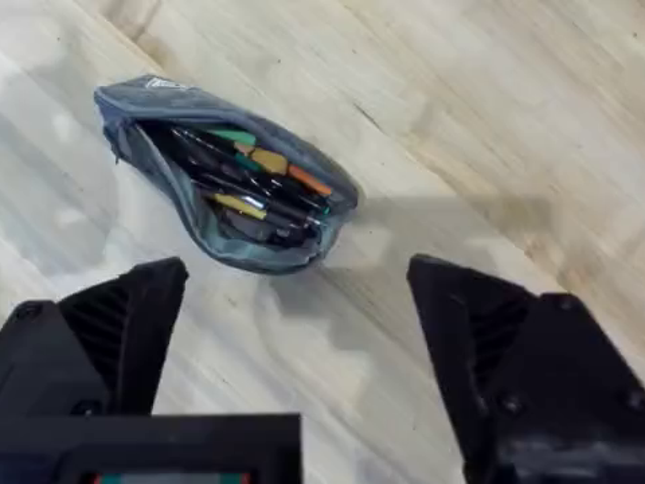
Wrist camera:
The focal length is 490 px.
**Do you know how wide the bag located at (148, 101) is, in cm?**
9.4 centimeters

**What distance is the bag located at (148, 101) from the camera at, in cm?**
37.0 centimeters

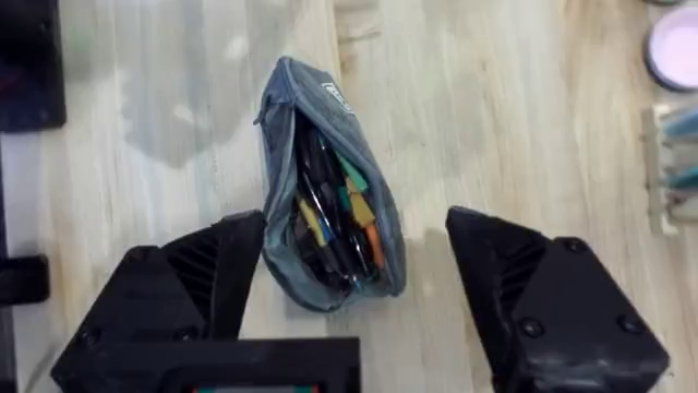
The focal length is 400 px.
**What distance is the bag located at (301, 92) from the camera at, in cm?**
31.5 centimeters

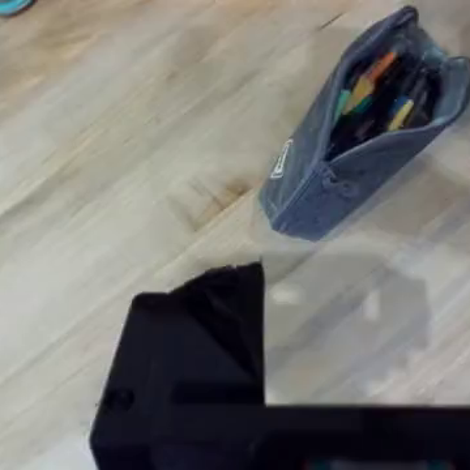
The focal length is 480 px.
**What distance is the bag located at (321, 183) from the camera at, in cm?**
39.8 centimeters

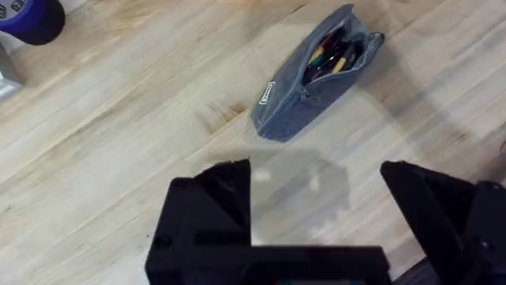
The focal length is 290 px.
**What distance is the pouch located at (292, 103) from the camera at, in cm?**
39.3 centimeters

